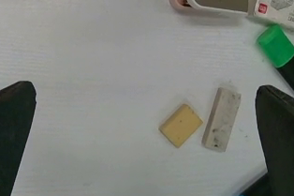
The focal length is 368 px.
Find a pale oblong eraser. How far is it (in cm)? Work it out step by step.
Pixel: (222, 117)
Edges: (212, 149), (231, 89)
Size in pixels = sqrt((231 - 212)^2 + (149 - 89)^2) = 63 px
Actual size: about 5.5 cm
Depth = focal length * actual size / size in pixels = 368 * 5.5 / 63 = 32.1 cm
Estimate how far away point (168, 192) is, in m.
0.322
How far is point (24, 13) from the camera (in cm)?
29.5
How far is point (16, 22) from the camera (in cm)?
29.3
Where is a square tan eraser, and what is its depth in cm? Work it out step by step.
Pixel: (181, 125)
Edges: (167, 139), (194, 112)
Size in pixels = sqrt((194 - 167)^2 + (139 - 112)^2) = 38 px
Actual size: about 3.3 cm
Depth = focal length * actual size / size in pixels = 368 * 3.3 / 38 = 32.0 cm
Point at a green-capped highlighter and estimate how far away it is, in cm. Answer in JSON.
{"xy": [293, 68], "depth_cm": 34.0}
